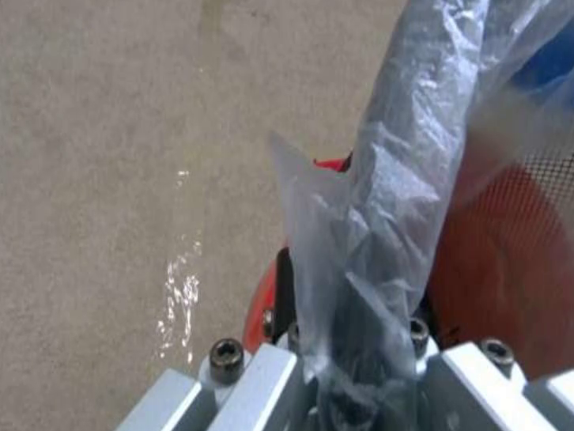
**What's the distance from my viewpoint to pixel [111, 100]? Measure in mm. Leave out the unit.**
605

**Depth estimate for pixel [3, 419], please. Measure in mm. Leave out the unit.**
350

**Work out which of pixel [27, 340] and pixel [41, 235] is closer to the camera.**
pixel [27, 340]

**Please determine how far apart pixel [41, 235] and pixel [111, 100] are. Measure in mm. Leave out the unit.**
210

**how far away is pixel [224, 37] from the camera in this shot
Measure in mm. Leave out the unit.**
744

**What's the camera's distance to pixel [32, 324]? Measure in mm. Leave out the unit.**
402

